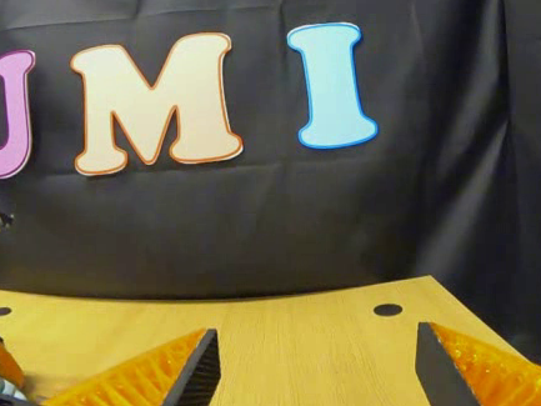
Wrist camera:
[request] What's the depth to the spot at pixel (78,246), in mm?
[reply] 871 mm.
[request] Compute the norm of the vector from the spot at pixel (260,108) to the spot at pixel (440,24). Give it in mm.
[reply] 500 mm.
[request] i need the depth for the spot at pixel (440,24)
Give it in mm.
[reply] 824 mm.
